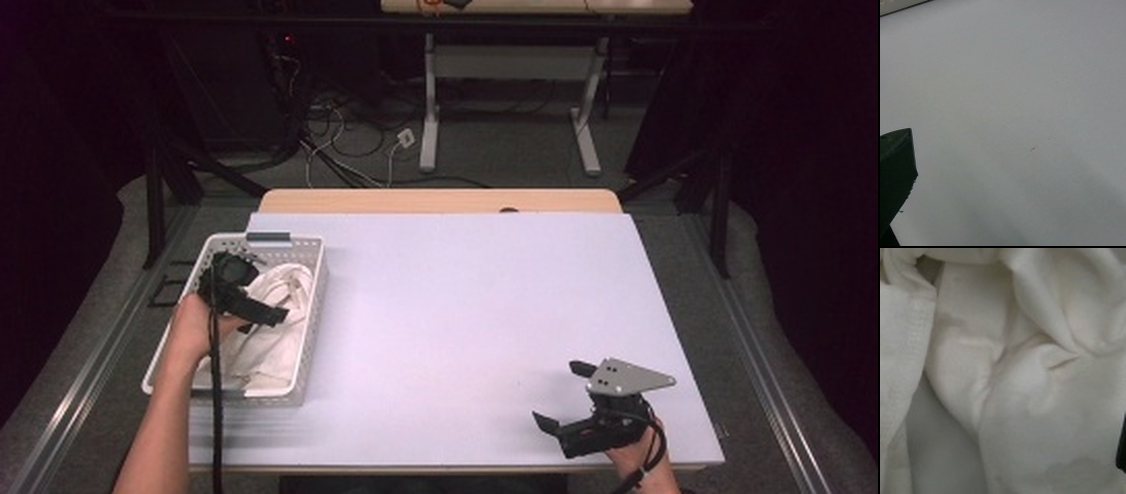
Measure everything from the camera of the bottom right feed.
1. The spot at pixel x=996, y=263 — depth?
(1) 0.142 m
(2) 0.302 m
1
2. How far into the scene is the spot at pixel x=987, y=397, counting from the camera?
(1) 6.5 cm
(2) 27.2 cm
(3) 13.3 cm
3
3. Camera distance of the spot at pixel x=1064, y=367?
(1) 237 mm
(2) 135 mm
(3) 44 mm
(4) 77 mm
2
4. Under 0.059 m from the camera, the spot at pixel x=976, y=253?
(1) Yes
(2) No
2
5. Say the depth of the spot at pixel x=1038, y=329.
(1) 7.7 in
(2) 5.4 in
2
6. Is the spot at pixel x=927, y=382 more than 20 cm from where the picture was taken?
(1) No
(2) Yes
1
